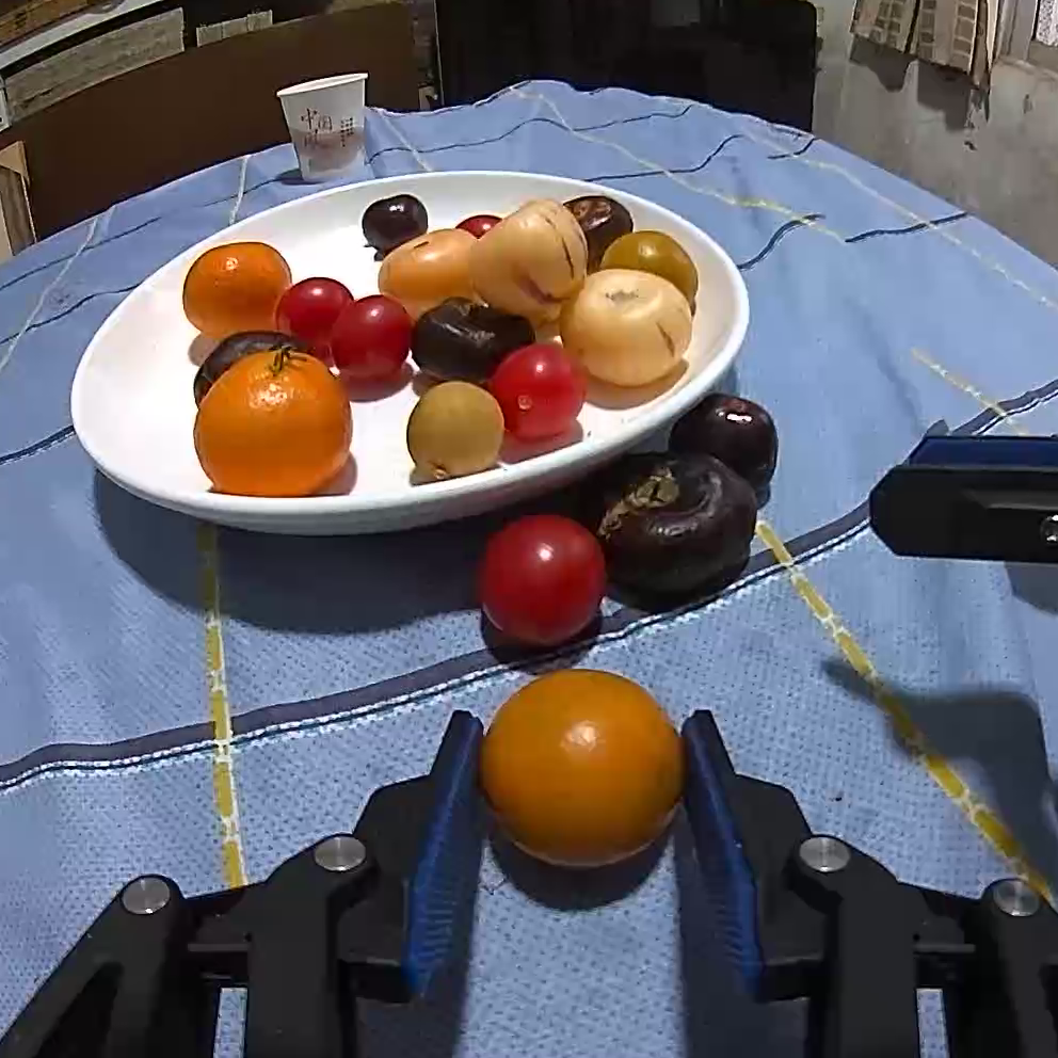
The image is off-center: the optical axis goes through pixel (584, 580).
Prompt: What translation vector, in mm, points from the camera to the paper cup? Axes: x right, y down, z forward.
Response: (-195, -340, 386)

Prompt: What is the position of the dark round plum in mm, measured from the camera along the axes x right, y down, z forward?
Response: (42, -38, 180)

